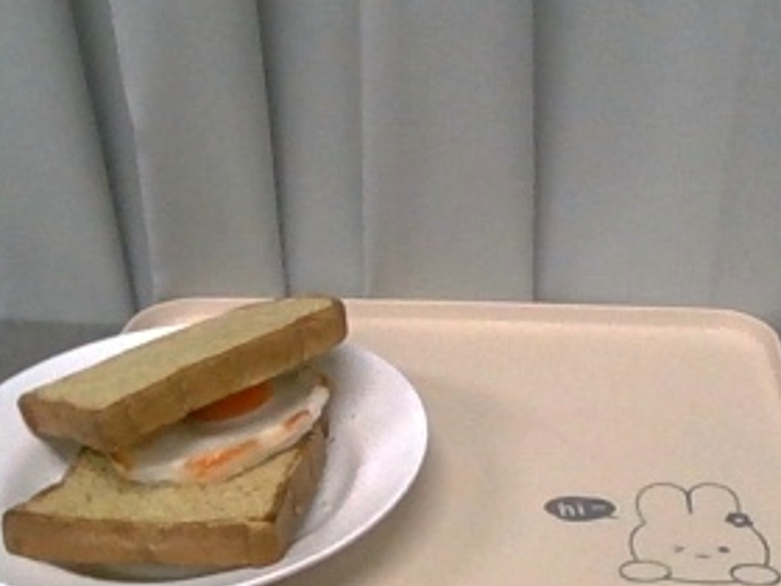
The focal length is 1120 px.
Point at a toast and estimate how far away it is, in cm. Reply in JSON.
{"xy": [107, 406], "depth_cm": 47.4}
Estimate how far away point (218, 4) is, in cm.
57.3
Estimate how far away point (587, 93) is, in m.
0.595
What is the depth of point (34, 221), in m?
0.659
